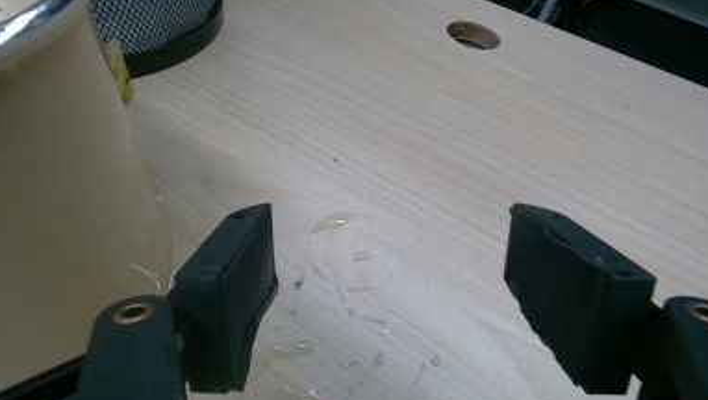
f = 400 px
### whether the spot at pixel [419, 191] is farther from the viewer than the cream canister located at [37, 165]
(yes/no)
Yes.

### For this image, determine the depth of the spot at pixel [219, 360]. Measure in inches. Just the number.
2.7

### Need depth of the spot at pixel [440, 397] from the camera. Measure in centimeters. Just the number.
16.2

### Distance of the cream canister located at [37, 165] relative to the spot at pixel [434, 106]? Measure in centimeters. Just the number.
24.6

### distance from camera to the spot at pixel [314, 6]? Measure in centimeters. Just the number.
35.8

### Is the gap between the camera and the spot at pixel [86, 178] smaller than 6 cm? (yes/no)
No.

